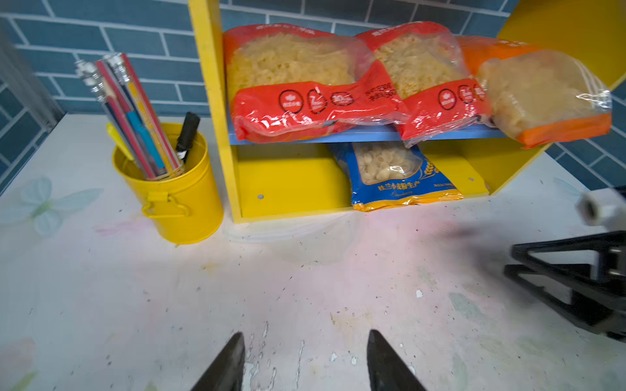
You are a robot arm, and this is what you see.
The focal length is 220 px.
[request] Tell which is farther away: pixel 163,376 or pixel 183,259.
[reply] Pixel 183,259
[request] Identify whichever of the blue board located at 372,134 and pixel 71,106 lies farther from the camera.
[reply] Pixel 71,106
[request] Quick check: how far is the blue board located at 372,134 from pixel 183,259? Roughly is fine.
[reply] Around 284 millimeters
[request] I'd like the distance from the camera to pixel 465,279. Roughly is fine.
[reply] Around 330 millimeters
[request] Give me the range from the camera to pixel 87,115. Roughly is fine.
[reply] Around 468 millimeters
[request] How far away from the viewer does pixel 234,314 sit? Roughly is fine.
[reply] Around 263 millimeters
